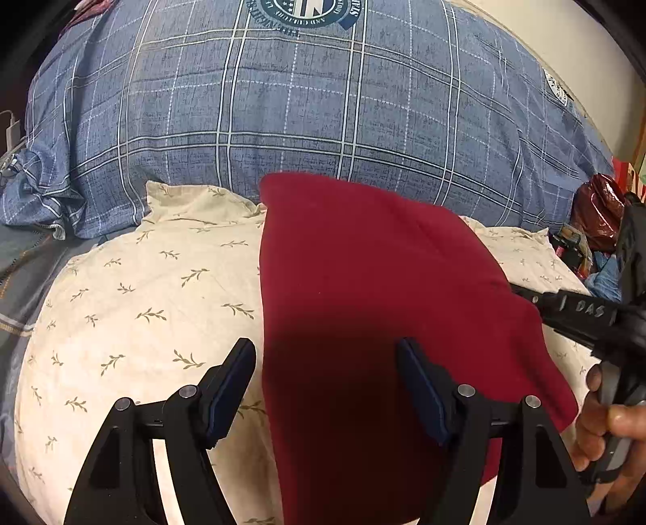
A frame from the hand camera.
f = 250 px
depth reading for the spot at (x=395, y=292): 13.4 centimetres
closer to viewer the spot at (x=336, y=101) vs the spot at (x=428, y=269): the spot at (x=428, y=269)
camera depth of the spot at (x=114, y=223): 25.5 centimetres
